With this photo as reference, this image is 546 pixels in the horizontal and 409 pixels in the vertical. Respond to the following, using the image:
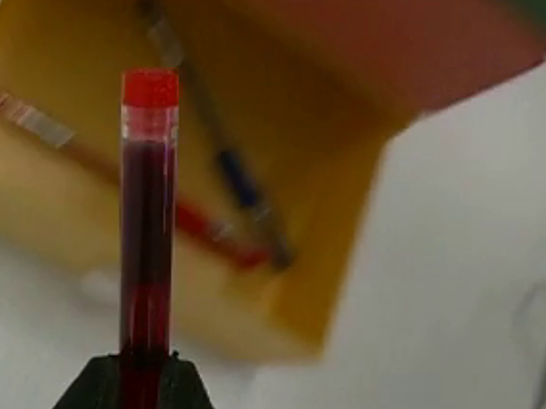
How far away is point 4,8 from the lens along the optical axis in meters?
0.337

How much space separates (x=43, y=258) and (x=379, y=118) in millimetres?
171

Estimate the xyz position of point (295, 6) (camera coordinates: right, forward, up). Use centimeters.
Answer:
(0.8, 31.5, 7.9)

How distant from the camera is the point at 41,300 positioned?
1.037 feet

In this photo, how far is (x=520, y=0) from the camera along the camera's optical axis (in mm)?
278

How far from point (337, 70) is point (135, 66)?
0.317 ft

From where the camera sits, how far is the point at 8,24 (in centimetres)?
33.7

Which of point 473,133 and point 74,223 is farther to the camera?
point 473,133

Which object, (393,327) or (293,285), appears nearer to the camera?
(293,285)

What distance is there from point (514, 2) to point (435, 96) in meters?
0.064

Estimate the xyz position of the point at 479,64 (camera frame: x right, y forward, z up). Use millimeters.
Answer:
(78, 311, 53)

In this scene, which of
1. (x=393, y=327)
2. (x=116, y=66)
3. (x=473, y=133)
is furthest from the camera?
(x=473, y=133)

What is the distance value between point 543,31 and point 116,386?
0.223 meters

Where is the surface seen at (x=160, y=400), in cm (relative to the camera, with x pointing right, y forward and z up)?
(-1.7, 11.4, -3.0)

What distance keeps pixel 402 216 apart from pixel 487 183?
0.240 feet

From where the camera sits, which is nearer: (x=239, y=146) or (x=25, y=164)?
(x=25, y=164)

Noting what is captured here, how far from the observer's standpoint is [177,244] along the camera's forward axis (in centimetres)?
35.7

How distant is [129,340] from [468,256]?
35.5 cm

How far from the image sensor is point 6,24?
13.26 inches

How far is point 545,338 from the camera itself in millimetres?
478

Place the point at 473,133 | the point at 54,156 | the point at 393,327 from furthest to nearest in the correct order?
the point at 473,133 > the point at 393,327 > the point at 54,156

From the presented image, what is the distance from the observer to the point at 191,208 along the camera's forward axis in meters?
0.360

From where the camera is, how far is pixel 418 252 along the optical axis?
440 mm
